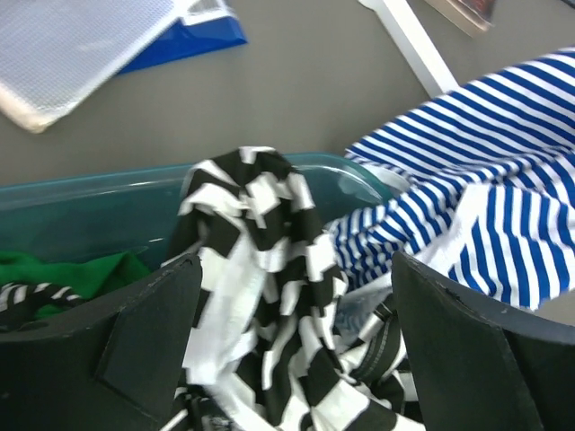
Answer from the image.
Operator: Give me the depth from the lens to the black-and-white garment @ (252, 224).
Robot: 196 millimeters.
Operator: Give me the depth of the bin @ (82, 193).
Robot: 197 millimeters.
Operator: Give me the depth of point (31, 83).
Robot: 260 millimeters.
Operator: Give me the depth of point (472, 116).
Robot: 277 millimeters.
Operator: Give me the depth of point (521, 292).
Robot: 220 millimeters.
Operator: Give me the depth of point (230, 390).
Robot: 184 millimeters.
